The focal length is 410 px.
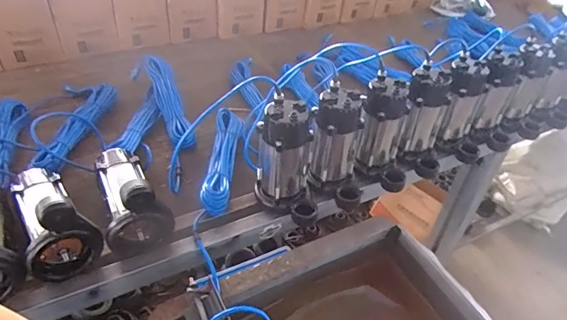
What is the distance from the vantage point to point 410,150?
1015 mm

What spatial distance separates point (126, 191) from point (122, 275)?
6.51 inches

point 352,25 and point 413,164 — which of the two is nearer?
point 413,164

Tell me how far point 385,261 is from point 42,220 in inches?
27.54

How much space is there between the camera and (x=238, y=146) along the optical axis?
103.8 cm

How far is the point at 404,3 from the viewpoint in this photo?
173.1 centimetres

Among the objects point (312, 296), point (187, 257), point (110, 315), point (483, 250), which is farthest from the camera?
point (483, 250)

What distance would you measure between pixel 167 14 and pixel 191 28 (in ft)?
0.35

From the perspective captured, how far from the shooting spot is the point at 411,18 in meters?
1.84

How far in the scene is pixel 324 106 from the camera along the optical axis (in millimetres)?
833

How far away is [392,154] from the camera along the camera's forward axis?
976 mm

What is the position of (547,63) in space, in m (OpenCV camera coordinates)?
(0.674, -0.246, 1.042)

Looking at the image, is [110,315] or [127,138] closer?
[127,138]

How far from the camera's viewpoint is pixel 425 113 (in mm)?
963

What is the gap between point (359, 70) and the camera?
1251mm

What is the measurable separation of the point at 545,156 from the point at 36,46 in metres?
2.19

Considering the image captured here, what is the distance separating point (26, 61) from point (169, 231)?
86.2 cm

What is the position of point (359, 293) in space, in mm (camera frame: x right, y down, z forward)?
(172, 302, 925)

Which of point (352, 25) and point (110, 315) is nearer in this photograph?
point (110, 315)

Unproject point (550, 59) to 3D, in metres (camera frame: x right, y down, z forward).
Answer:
(0.683, -0.256, 1.043)

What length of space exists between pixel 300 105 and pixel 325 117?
0.06 metres

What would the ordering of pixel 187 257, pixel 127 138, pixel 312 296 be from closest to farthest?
1. pixel 187 257
2. pixel 312 296
3. pixel 127 138

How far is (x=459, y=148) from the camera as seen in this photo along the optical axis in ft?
3.50
